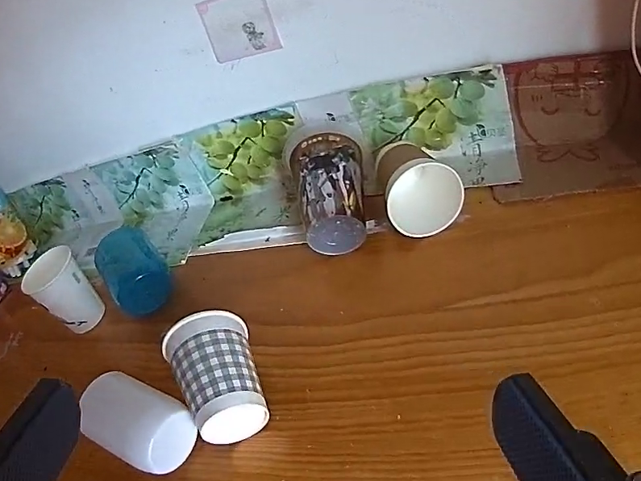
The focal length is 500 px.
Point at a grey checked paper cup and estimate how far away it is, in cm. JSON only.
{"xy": [206, 349], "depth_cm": 35.5}
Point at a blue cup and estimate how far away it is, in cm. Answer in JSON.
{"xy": [139, 283], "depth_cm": 48.7}
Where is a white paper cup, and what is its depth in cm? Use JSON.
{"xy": [54, 279], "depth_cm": 48.5}
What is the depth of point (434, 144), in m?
0.50
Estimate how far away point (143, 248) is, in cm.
52.4
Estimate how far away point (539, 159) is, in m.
0.46
